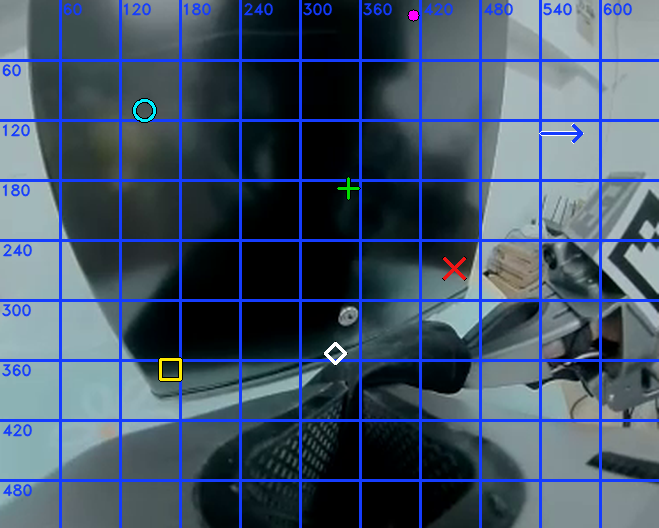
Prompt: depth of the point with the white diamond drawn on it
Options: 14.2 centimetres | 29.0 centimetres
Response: 29.0 centimetres

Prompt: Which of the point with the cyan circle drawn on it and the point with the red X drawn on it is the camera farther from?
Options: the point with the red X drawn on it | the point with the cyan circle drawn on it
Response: the point with the red X drawn on it

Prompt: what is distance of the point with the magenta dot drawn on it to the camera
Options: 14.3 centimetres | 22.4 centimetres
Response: 14.3 centimetres

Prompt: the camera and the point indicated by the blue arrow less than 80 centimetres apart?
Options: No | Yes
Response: No

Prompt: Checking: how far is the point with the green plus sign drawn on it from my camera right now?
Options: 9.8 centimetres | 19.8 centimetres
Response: 19.8 centimetres

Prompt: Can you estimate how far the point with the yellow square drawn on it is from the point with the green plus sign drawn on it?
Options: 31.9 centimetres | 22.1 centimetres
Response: 22.1 centimetres

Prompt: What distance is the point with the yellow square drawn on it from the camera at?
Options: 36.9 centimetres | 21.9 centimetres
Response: 21.9 centimetres

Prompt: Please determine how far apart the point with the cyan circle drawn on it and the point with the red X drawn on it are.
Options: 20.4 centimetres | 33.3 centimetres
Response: 33.3 centimetres

